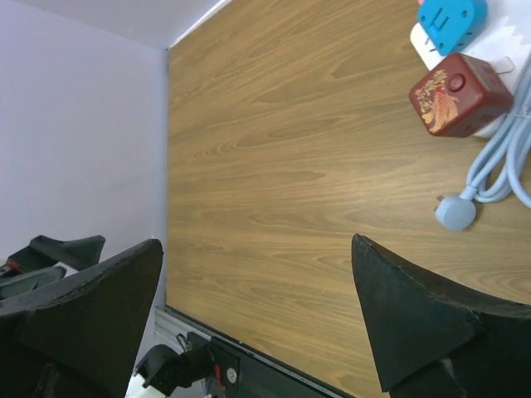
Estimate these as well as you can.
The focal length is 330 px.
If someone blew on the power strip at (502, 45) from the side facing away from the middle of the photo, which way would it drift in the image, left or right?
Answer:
left
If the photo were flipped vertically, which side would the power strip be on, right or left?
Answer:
right
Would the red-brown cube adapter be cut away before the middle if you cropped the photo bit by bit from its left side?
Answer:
no
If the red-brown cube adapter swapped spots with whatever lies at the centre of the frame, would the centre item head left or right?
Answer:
right
